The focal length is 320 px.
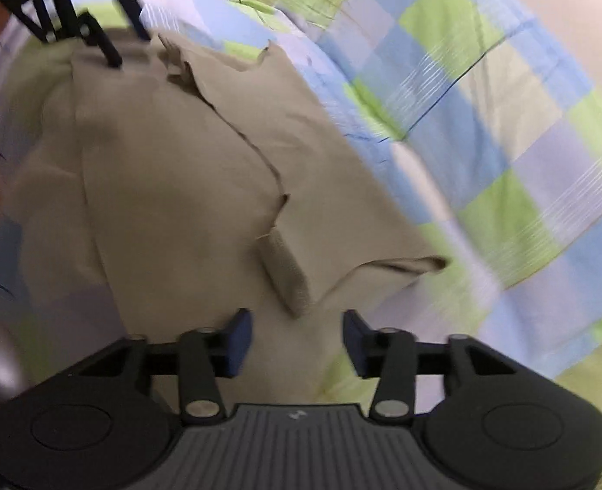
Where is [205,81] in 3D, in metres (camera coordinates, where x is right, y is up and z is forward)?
(-0.084, 0.143, 0.244)

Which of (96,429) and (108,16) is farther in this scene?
(108,16)

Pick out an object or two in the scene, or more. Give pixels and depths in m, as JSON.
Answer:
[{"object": "garment", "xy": [166, 185], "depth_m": 0.176}]

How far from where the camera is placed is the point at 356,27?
582 millimetres

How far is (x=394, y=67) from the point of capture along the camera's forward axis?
55.1 cm

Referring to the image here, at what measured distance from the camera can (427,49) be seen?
1.617 feet

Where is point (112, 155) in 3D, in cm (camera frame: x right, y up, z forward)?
(-11.5, 5.4, 16.3)

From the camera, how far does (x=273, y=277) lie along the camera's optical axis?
193 mm

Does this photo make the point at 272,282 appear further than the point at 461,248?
No

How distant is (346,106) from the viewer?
505 millimetres

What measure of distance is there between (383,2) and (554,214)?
542 mm

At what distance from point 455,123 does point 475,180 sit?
0.111 metres

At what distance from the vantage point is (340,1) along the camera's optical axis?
589 mm

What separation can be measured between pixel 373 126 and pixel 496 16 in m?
0.349

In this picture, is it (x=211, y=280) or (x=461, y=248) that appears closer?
(x=211, y=280)

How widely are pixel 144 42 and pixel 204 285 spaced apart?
0.254 meters

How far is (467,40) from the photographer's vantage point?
0.437 m

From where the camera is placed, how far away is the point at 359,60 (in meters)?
0.600
